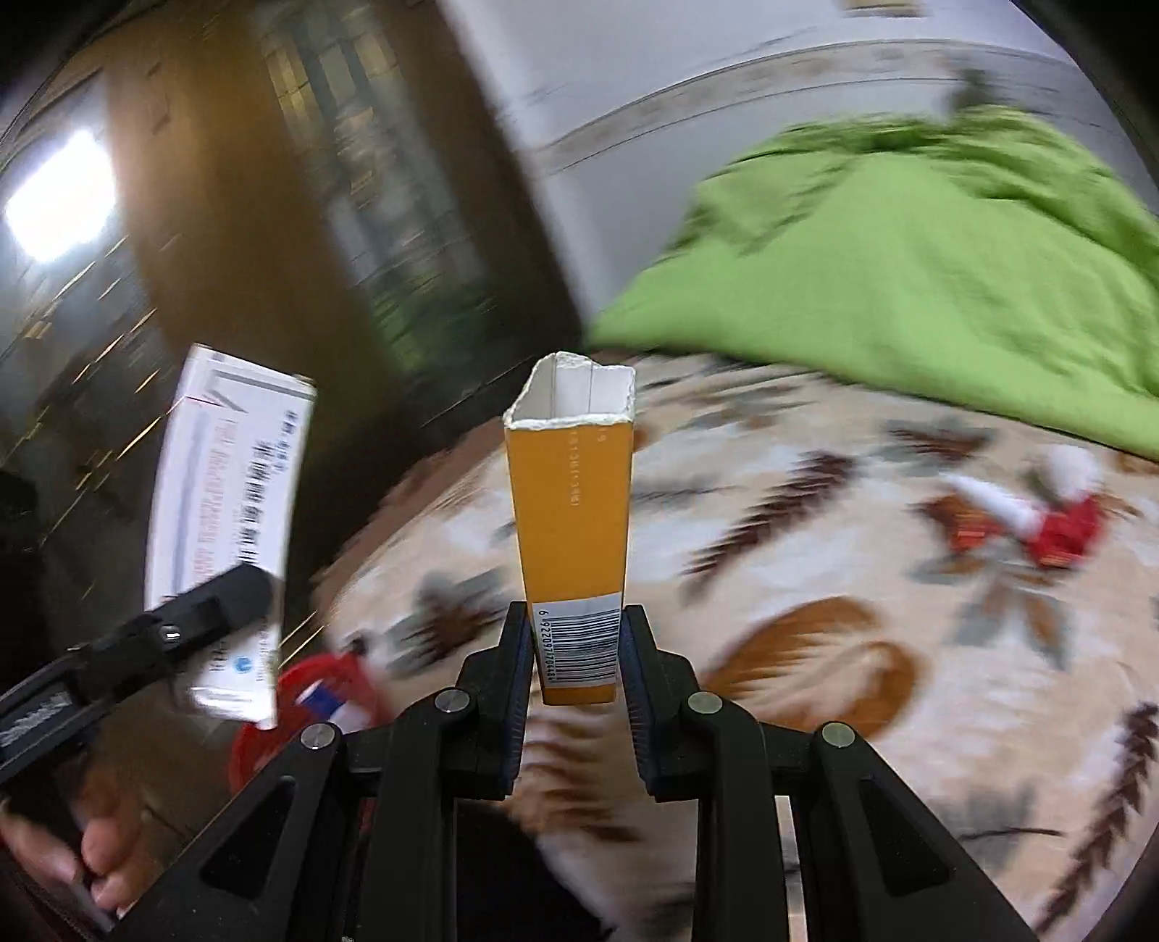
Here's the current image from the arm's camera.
* **width of the orange box:** 23 mm
* **the leaf-patterned plush blanket @ <802, 554> depth estimate:** 308 mm
